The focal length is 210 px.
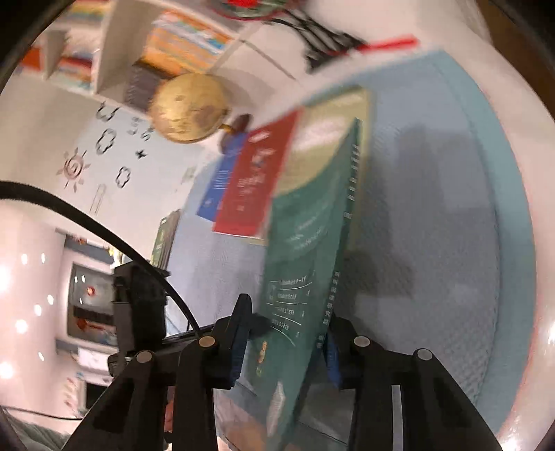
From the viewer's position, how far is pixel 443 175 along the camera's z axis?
148 millimetres

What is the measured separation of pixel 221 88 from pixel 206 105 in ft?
0.23

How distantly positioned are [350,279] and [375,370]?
141 millimetres

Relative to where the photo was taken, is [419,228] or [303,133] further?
[303,133]

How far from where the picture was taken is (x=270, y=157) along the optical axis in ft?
1.13

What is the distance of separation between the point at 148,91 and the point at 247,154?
0.54 meters

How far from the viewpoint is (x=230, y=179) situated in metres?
0.44

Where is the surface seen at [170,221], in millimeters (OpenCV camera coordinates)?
(-373, -75, 675)

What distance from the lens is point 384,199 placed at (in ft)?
0.61

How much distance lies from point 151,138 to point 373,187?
80.93 inches

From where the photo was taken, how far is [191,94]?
378 mm

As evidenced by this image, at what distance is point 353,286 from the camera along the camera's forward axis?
0.19 meters

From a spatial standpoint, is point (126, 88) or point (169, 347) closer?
point (169, 347)

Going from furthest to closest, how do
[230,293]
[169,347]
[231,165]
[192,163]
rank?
[192,163], [231,165], [230,293], [169,347]

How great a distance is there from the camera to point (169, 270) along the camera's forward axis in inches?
23.86

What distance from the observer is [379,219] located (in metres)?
0.19

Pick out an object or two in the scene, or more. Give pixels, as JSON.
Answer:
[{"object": "green book", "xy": [309, 243]}]

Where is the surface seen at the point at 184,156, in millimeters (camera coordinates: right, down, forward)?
(-869, -803, 1730)
